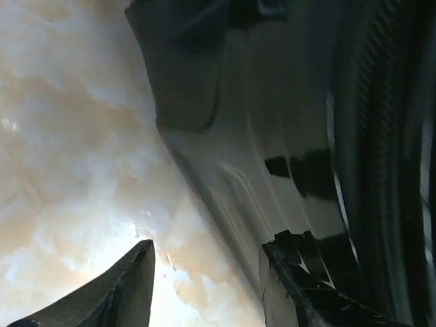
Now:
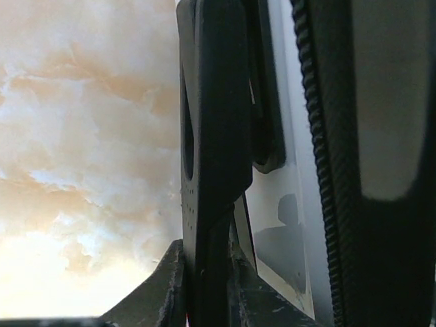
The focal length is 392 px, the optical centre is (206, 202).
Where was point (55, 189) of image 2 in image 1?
[109, 106]
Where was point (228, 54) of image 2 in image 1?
out of view
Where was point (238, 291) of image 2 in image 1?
on the gripper
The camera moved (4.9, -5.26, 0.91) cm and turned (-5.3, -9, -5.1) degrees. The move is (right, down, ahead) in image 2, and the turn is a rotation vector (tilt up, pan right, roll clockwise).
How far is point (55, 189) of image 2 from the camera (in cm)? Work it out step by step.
Match in image 1: (109, 106)
Lens distortion: small
With the camera's turn undone = (109, 106) rotated by (5.3, 9, 5.1) degrees = (181, 64)
Parallax in x = 181 - 55 = 126 px
Pixels from centre = 181 - 206 = -25 px
Depth = (focal length * move right - pixels from centre * move ahead) / parallax = (392 * 4.9 - (-25) * 0.91) / 126 = (1920.8 - (-22.75)) / 126 = 1943.55 / 126 = 15.4 cm
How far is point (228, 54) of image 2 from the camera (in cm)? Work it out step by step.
Match in image 1: out of view, so can't triangulate
Depth ≈ 10.1 cm
